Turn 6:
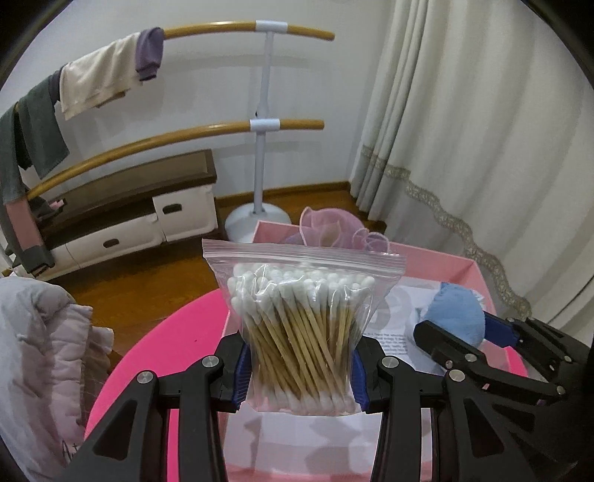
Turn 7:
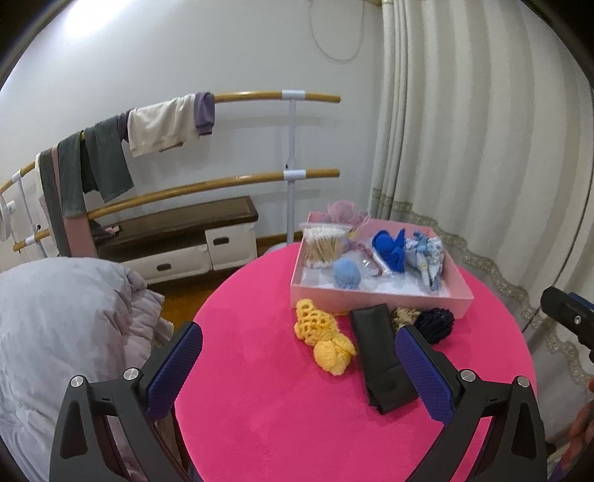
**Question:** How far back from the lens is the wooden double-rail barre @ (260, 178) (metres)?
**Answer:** Close to 1.190 m.

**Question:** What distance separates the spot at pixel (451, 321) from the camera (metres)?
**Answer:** About 0.266 m from the camera.

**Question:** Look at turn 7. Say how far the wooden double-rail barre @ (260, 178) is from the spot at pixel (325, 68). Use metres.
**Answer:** roughly 0.953 m

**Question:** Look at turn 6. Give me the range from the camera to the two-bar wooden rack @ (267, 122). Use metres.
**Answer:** Somewhere near 0.846 m.

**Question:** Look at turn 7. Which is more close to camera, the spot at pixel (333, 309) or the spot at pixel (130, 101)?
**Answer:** Should be the spot at pixel (333, 309).

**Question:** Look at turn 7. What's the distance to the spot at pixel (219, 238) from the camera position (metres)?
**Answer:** The camera is 1.302 m from the spot at pixel (219, 238).

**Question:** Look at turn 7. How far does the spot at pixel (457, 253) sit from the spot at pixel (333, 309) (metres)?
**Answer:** Roughly 1.161 m in a straight line.

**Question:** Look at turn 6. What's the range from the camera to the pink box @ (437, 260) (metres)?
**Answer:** Looks like 0.265 m.

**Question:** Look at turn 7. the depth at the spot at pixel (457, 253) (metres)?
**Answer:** I'd estimate 1.098 m.

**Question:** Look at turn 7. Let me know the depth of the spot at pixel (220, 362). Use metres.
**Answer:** Somewhere near 0.264 m.

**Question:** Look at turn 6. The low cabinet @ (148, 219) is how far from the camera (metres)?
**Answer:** Depth: 0.939 m.

